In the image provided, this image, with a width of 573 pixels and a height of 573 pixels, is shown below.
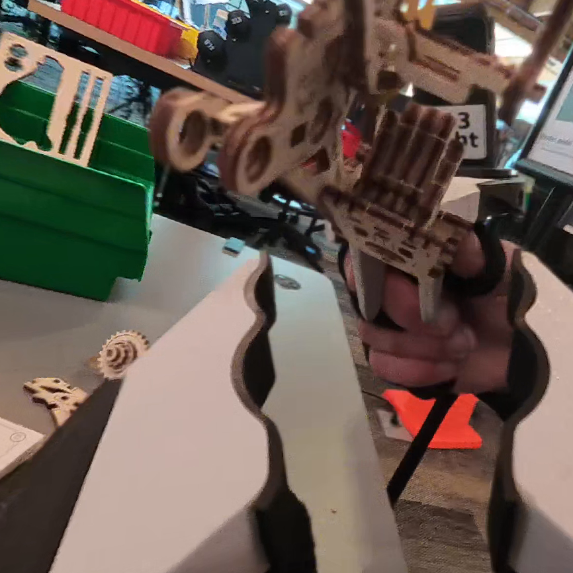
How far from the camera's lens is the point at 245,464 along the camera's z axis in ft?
0.250

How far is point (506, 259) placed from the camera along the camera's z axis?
0.812 feet

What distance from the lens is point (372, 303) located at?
0.230m

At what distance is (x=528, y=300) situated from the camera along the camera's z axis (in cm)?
10.5

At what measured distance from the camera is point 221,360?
98 millimetres

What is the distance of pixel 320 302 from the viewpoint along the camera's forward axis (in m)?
0.617
